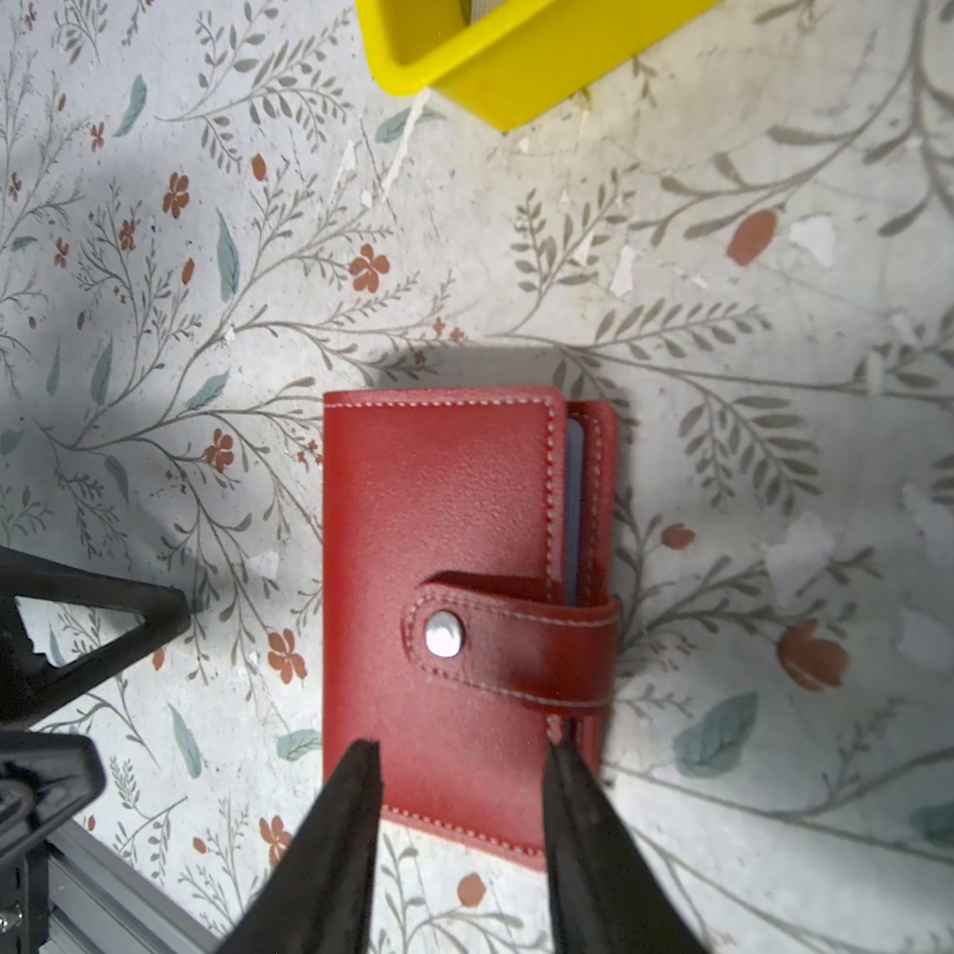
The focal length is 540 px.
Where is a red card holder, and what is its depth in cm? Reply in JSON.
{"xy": [444, 465], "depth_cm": 12.4}
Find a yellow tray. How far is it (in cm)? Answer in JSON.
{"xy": [502, 81], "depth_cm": 11.3}
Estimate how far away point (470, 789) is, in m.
0.13
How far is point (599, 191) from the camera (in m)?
0.12
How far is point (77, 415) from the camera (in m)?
0.25
